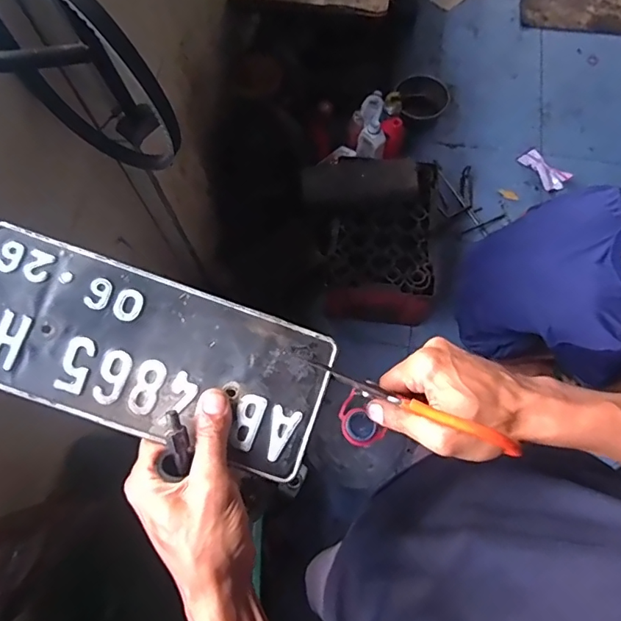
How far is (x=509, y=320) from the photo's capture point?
1244 millimetres

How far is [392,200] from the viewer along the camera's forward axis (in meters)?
1.36

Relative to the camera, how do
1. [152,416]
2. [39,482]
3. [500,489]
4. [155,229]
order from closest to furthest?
[152,416] → [500,489] → [39,482] → [155,229]

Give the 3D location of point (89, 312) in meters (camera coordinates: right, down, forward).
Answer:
(-0.161, 0.001, 0.349)

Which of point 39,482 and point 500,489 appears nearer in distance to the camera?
point 500,489

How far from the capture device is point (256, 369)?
0.36 metres

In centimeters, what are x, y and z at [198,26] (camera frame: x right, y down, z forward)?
(-29.3, -74.2, 122.2)

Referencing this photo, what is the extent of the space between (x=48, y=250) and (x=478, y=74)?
82.47 inches

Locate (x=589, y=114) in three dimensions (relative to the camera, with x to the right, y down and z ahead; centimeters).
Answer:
(111.2, -78.5, 194.3)

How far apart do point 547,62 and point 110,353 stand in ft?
7.50

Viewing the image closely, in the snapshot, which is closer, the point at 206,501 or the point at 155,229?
the point at 206,501

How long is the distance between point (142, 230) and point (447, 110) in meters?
1.37

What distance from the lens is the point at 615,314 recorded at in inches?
42.00

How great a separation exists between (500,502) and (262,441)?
0.706 feet

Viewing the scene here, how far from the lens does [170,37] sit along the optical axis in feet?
3.62

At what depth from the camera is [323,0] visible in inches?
56.45

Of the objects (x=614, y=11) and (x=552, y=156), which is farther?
(x=614, y=11)

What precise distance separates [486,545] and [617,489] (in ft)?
0.44

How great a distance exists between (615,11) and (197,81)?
2.00 metres

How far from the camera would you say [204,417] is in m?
0.34

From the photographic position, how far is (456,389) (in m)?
0.37

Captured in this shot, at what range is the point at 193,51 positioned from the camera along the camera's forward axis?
1200 millimetres

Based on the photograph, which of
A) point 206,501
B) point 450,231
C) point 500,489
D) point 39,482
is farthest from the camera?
point 450,231
